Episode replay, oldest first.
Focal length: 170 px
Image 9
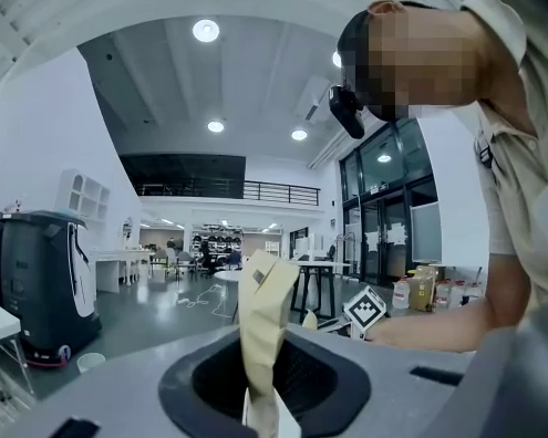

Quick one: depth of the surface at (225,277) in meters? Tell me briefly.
Around 1.3 meters.
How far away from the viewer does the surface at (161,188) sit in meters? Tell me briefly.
6.4 meters.
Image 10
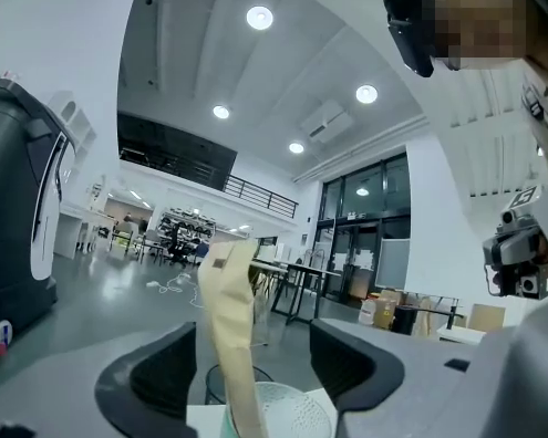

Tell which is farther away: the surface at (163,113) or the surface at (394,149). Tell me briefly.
That would be the surface at (163,113).
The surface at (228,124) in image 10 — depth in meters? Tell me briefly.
Looks like 6.4 meters.
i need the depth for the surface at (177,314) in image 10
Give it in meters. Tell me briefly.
That's 1.3 meters.
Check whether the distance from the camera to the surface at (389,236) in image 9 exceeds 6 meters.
No
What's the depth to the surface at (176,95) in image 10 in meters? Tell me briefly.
Approximately 5.4 meters.
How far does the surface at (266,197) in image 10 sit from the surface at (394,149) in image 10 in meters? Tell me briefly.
~5.0 meters
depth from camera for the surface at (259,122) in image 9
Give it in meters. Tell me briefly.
Maybe 6.3 meters.
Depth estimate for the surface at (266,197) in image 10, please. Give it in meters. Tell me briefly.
Maybe 7.2 meters.
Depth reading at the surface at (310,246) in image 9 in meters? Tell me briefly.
Depth: 7.0 meters.
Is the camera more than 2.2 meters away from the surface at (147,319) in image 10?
No
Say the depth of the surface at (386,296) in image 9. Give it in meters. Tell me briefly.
Approximately 3.1 meters.
